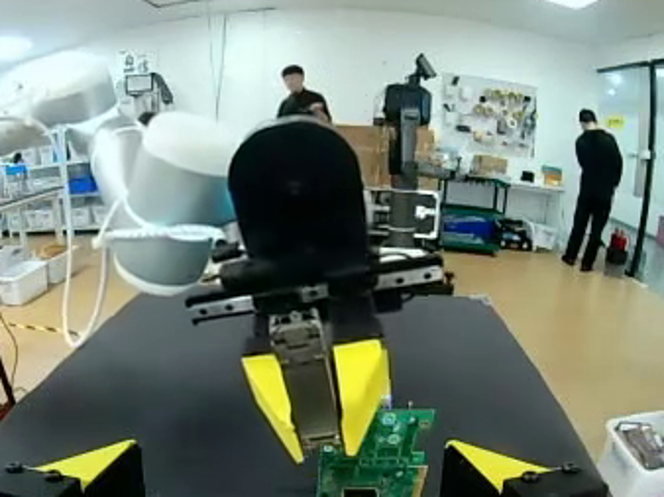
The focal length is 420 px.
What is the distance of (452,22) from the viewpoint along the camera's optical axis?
158.97 inches

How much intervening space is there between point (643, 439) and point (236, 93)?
4583 mm

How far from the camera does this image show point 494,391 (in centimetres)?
47.2

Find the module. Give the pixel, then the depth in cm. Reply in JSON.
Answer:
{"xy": [317, 403], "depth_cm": 11.8}

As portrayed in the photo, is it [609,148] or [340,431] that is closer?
[340,431]

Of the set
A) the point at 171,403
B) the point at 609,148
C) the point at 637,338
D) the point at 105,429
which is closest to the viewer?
the point at 105,429

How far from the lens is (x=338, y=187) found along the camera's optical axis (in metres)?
0.207

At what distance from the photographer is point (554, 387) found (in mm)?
1734

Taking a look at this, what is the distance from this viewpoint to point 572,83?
4.085 meters

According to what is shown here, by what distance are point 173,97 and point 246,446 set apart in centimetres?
476.3

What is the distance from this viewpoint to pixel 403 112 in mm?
2373

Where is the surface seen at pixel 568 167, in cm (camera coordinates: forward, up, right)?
(430.2, 103.1, 279.0)

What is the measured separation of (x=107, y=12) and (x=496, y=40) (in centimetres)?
424.1

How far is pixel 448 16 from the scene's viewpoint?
13.251 feet

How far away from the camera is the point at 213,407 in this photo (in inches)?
16.94

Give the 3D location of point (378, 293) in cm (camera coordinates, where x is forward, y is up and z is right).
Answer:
(21.4, -2.3, 2.4)

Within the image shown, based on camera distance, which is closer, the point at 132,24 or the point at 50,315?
the point at 50,315

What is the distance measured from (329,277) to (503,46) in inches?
193.94
